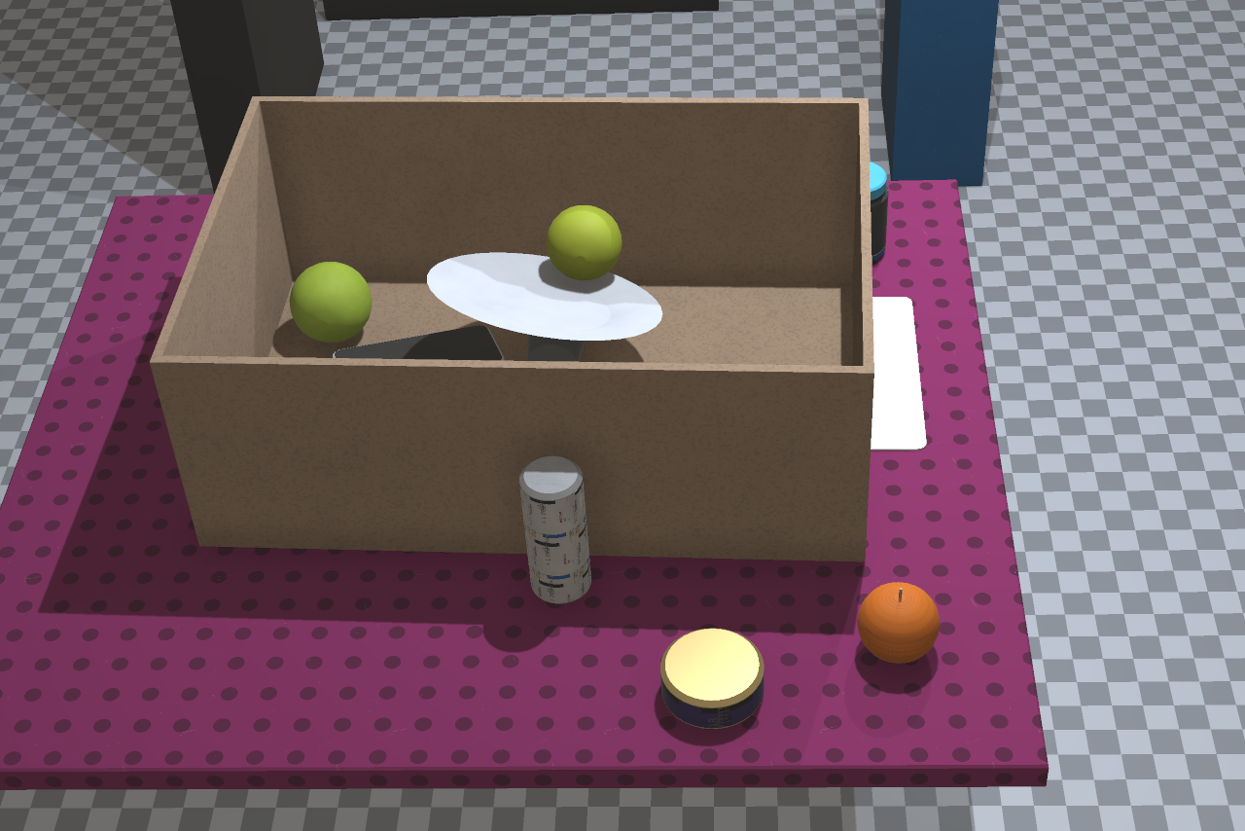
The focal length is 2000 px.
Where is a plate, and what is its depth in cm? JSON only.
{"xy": [543, 298], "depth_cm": 190.8}
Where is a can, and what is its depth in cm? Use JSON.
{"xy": [555, 528], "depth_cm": 167.2}
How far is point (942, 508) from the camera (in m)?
1.803
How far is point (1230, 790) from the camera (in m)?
2.341
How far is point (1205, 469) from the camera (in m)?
2.739
